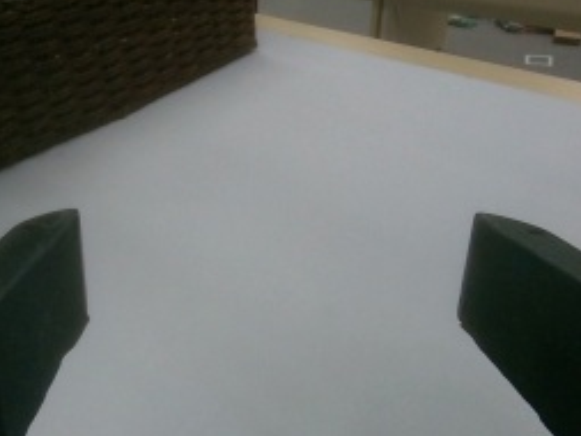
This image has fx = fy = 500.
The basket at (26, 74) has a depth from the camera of thirty-three centimetres.
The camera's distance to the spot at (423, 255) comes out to twenty-eight centimetres.
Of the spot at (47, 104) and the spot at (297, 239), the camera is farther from the spot at (47, 104).
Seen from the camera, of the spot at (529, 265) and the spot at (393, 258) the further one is the spot at (393, 258).
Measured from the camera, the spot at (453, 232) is twenty-nine centimetres away.
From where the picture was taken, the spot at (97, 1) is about thirty-five centimetres away.
